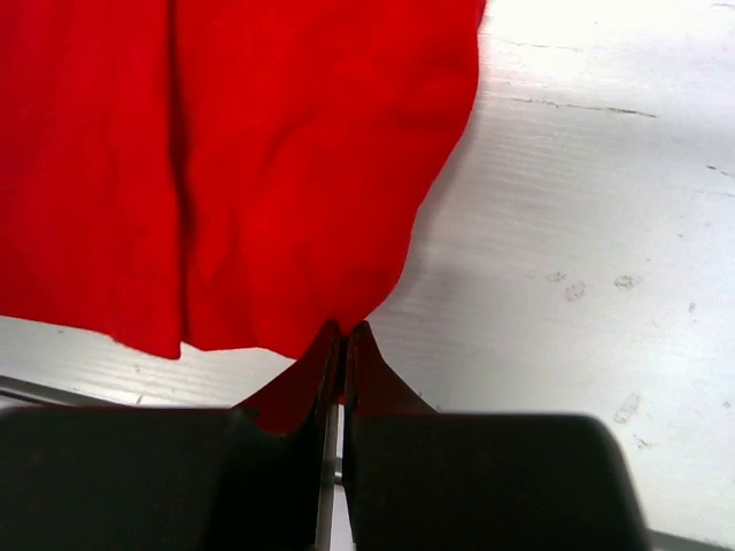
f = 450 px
Distance of the spot at pixel <159, 52> from the lens? Answer in a sentence.
Its depth is about 13.1 cm.

Does the spot at pixel <585, 60> fall at a range of less than 5.3 cm from the camera? Return a boolean.
False

Which is closer to where the photo was taken from, the spot at pixel <501, 167> or the spot at pixel <288, 409>? Answer in a sentence.
The spot at pixel <288, 409> is closer.

Check: the spot at pixel <311, 351> nearer than 20 cm to camera? Return a boolean.
True

